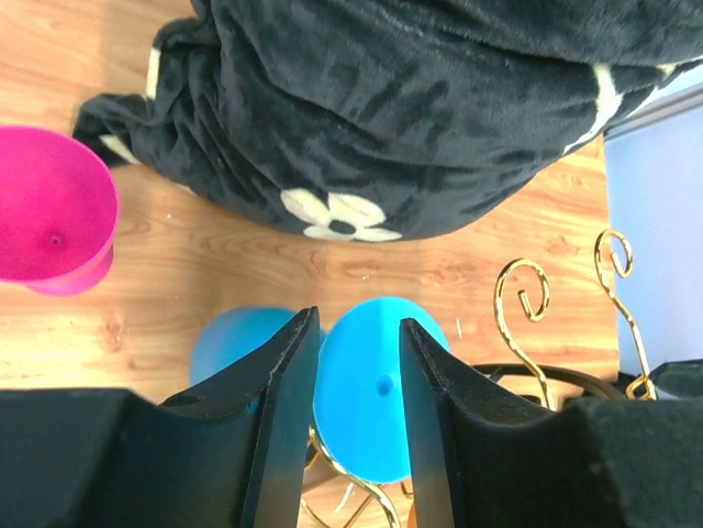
The spot at pixel 602,147 is how far from the camera? Give it in mm.

798 mm

Distance of the spot at pixel 402,162 from the lens? Give it in mm.

297 mm

Which is farther away in this picture, the spot at pixel 342,492 or the spot at pixel 107,484?

the spot at pixel 342,492

Tell me how far it is between the spot at pixel 359,42 and the spot at pixel 342,492. Give it in mm.

431 mm

Please identify which of the spot at pixel 259,23 and the spot at pixel 642,129 is nearest the camera.

the spot at pixel 259,23

Please estimate how far the spot at pixel 642,129 lies from the spot at pixel 602,147. Give it in mm.

88 mm

I'm wondering how far the spot at pixel 402,162 is from the spot at pixel 107,484. Give it in mm.

284 mm

the depth at the spot at pixel 359,42? Give it in mm.

223 mm

